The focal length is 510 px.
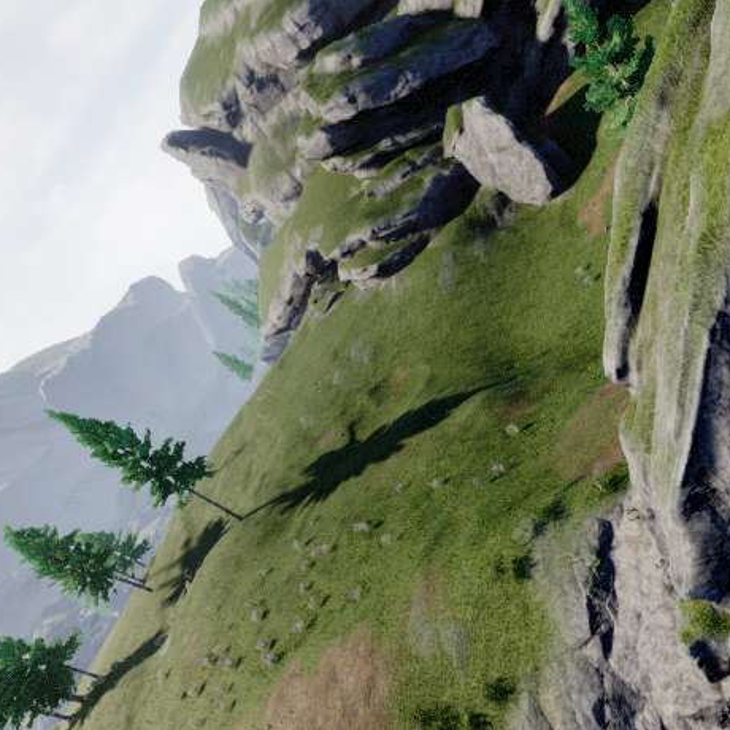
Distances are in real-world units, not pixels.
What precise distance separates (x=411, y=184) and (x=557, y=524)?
36.2 m

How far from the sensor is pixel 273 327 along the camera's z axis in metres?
67.9

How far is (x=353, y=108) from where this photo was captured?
42155 mm

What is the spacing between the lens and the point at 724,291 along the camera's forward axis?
6.97m

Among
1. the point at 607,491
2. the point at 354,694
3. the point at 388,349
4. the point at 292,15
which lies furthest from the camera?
the point at 292,15

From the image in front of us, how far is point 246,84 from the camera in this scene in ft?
225

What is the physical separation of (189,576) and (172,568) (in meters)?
6.27

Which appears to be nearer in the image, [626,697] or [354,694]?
[626,697]

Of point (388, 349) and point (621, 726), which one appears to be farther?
point (388, 349)

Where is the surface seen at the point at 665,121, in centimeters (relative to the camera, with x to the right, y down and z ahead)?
(493, -398, 824)

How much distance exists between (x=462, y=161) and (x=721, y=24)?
122ft

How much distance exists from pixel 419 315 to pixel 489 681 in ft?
97.9

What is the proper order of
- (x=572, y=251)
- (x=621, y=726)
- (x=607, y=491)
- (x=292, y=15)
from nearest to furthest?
1. (x=621, y=726)
2. (x=607, y=491)
3. (x=572, y=251)
4. (x=292, y=15)

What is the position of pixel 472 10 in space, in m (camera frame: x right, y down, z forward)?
(8.21, -26.90, 39.06)

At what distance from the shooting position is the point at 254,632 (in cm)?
2700

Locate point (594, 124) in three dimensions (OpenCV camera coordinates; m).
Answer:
(15.97, -16.66, 35.15)

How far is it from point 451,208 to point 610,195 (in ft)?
48.1

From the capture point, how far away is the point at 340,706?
16967 millimetres

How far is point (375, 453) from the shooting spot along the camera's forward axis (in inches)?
1296

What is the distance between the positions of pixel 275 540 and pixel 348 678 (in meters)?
17.8

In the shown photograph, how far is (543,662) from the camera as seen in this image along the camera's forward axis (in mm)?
12912

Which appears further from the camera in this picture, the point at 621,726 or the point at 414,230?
the point at 414,230

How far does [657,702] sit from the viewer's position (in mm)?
10666
